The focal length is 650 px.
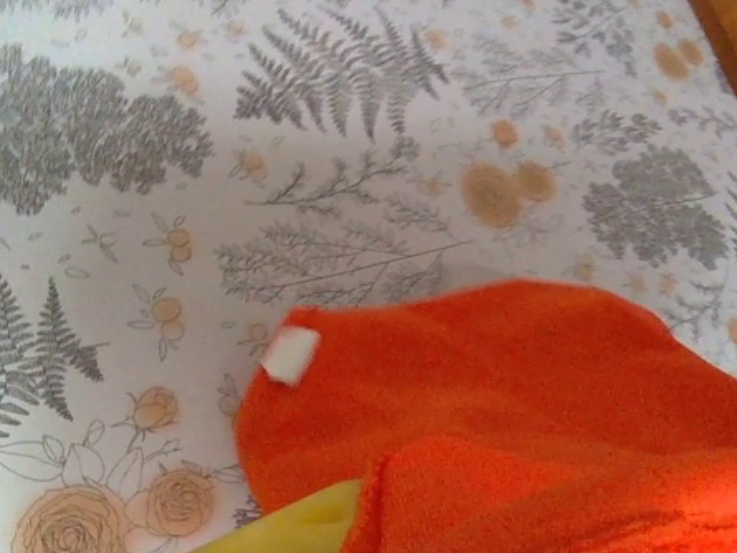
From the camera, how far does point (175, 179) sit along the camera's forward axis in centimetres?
31.7

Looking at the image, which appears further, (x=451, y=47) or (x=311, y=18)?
(x=451, y=47)

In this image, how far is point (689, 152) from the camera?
52.1cm

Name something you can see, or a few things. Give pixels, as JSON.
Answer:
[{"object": "t-shirt", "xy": [577, 443]}]

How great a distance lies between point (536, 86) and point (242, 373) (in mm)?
310

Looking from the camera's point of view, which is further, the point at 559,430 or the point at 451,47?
the point at 451,47

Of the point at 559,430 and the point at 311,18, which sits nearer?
the point at 559,430

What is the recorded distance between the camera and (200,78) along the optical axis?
0.35m

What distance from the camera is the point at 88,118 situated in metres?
0.31

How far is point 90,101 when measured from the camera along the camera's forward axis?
0.31 meters

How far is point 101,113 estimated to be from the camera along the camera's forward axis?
0.31 metres

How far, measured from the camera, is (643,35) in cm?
56.3

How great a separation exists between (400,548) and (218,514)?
217 mm

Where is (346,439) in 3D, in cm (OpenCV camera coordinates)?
(-1.0, 7.1, 28.1)

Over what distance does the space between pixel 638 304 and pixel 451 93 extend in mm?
187

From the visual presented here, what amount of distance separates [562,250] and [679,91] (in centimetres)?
24.5

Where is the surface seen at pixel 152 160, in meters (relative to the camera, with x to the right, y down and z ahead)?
(-0.106, -0.057, 0.316)

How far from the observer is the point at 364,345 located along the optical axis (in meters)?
0.32
